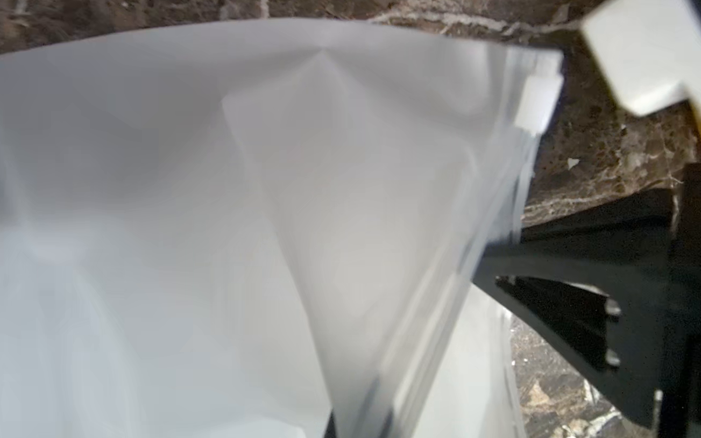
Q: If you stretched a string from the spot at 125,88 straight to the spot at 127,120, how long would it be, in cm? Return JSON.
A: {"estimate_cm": 1.6}
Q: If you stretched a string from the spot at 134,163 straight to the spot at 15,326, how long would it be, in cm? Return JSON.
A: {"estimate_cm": 9.7}
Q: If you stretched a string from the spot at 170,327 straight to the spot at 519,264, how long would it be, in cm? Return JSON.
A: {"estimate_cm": 17.5}
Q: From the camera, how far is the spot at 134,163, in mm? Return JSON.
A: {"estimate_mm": 199}
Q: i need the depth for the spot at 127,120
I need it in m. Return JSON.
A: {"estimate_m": 0.198}
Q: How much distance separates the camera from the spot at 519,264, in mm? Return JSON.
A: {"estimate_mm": 131}
